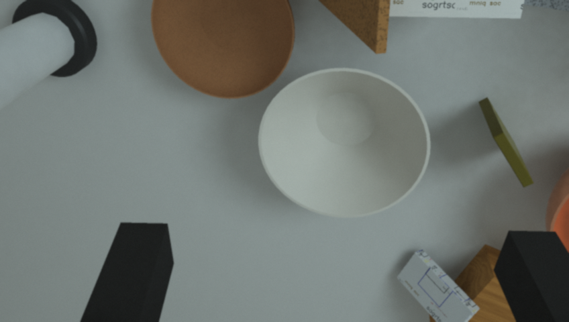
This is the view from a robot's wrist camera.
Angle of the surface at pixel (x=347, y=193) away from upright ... 37 deg
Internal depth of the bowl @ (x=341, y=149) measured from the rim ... 0.07m
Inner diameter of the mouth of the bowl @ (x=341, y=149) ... 0.17m
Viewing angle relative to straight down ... 32 deg
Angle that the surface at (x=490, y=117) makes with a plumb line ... 0 deg
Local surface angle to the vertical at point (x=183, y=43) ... 53 deg
